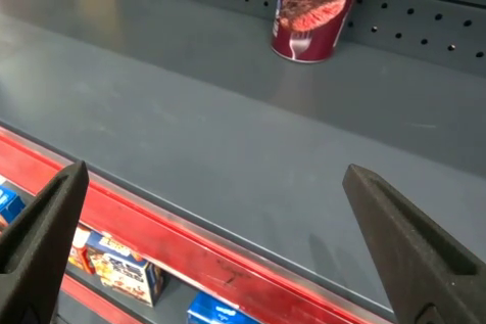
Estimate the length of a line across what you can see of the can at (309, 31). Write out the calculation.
Real size: about 7.0 cm
Endpoints: (273, 31), (340, 31)
Size in pixels = 340 - 273 = 67 px
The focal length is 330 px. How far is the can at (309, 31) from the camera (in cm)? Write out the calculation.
Depth = focal length * real size / size in pixels = 330 * 7.0 / 67 = 34.5 cm
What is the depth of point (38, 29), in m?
0.416
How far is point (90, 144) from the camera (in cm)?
29.7
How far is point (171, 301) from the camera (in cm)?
60.3
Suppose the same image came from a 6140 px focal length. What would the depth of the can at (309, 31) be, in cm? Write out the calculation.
Depth = focal length * real size / size in pixels = 6140 * 7.0 / 67 = 641.5 cm
